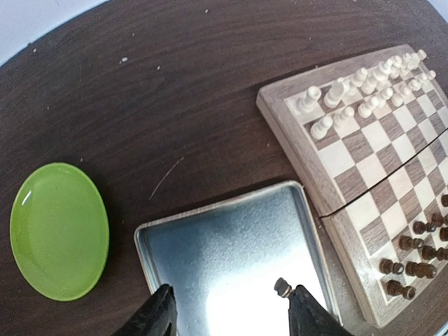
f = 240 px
Q: Relative to where the hand is now, is the silver tray near [210, 238] left or right? Answer in JSON.
A: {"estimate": "left"}
Q: Robot, how far forward along the tool axis is the silver tray near [210, 238] from your fingertips? Measure in cm. Answer in JSON.
A: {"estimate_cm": 11.1}
